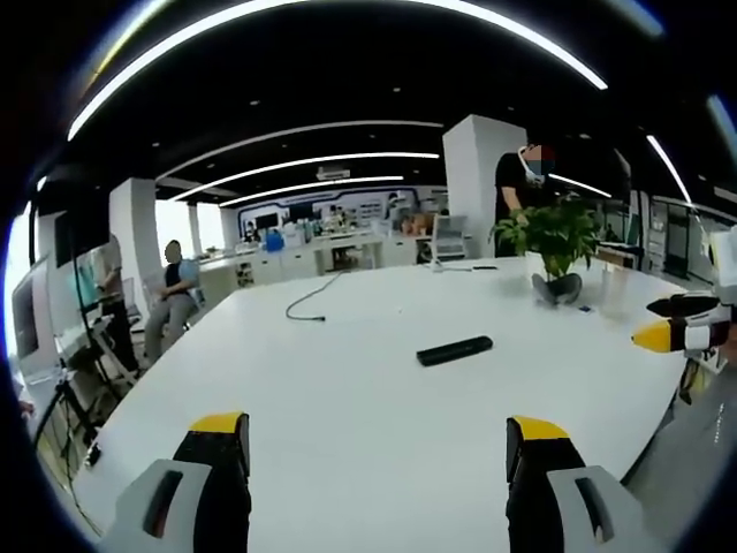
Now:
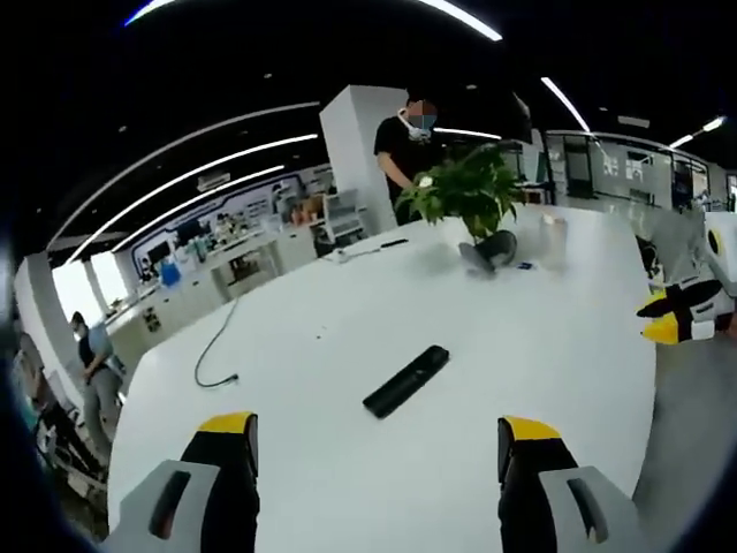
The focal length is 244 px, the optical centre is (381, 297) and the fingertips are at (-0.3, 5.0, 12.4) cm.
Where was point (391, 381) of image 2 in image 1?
[444, 346]
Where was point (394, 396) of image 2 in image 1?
[442, 356]
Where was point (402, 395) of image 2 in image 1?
[448, 357]
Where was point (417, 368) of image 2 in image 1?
[467, 345]
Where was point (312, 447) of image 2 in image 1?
[365, 370]
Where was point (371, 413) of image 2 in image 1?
[420, 361]
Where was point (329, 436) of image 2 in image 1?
[381, 367]
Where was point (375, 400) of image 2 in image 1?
[427, 354]
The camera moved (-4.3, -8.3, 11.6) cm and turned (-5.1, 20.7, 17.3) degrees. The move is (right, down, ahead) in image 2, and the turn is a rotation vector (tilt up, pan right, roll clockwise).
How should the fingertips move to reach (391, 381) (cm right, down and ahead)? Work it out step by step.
Match in image 1: (444, 346)
Lens distortion: small
With the camera's turn undone = (444, 346) rotated by (5.1, -20.7, -17.3) degrees = (363, 316)
Shift in y = 316 - 381 = -65 px
Pixels from centre = 316 - 297 = 19 px
Depth = (focal length * move down - pixels from centre * move ahead) / shift = (244 * (-8.3) - 19 * 11.6) / (-65) = (-2025.2 - 220.4) / (-65) = -2245.6 / (-65) = 34.5 cm
Right of the camera ≈ 1.5 cm
Down from the camera ≈ 12.3 cm
Offset = (right, down, depth) - fingertips = (1.5, 12.3, 34.5) - (-0.3, 5.0, 12.4) = (1.8, 7.3, 22.1) cm
Would the fingertips close on that exact spot? no
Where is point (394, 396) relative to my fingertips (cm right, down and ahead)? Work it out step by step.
Match in image 1: (442, 356)
Lens distortion: too large to triangulate
Depth ≈ 31.4 cm
Right of the camera ≈ 1.8 cm
Down from the camera ≈ 13.5 cm
Offset = (right, down, depth) - fingertips = (1.8, 13.5, 31.4) - (-0.3, 5.0, 12.4) = (2.1, 8.5, 19.0) cm
Would the fingertips close on that exact spot? no
